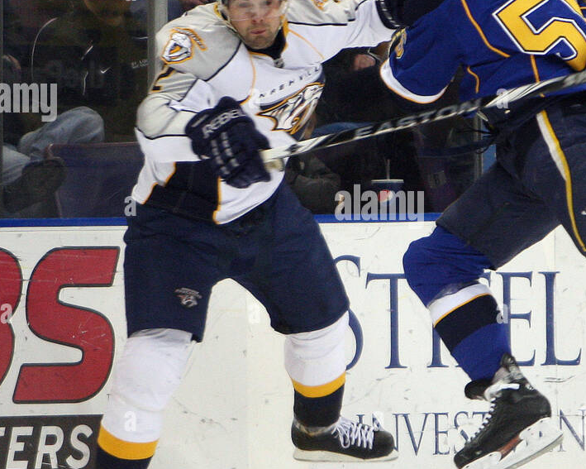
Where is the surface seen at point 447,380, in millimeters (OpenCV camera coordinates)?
(478, 450, 7791)

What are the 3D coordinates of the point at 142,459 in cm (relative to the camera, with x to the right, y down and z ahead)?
(-43, 64, 720)

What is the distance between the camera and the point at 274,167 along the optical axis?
713 centimetres

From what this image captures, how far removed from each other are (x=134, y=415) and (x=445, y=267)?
39.1 inches

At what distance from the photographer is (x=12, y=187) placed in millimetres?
7577

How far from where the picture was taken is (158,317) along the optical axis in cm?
709

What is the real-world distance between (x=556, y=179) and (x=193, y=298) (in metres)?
1.32

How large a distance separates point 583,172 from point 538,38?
1.27 ft

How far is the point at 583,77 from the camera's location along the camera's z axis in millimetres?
6231

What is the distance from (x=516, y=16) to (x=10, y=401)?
6.75ft

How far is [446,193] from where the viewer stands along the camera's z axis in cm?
789

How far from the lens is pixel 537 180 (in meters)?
6.37

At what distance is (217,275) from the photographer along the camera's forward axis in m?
7.16

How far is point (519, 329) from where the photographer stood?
309 inches

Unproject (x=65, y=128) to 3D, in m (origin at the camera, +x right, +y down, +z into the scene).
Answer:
(-0.68, -0.32, 7.62)

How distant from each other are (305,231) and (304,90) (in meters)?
0.45

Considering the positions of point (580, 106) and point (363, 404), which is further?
point (363, 404)

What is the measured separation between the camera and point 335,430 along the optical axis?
7595mm

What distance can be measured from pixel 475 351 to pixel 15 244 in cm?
151
